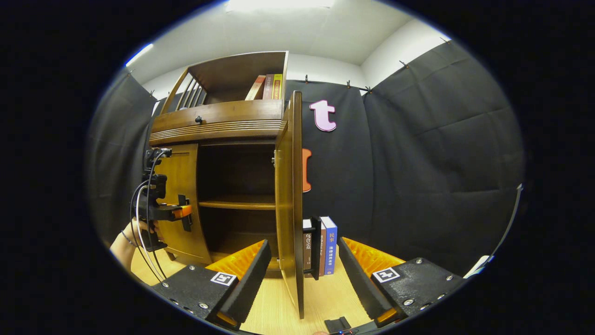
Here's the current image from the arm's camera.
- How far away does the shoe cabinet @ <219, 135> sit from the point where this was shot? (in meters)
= 0.412
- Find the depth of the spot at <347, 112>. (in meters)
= 1.031
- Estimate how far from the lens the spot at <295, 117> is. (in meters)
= 0.162
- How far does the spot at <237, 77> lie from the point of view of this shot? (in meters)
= 0.700
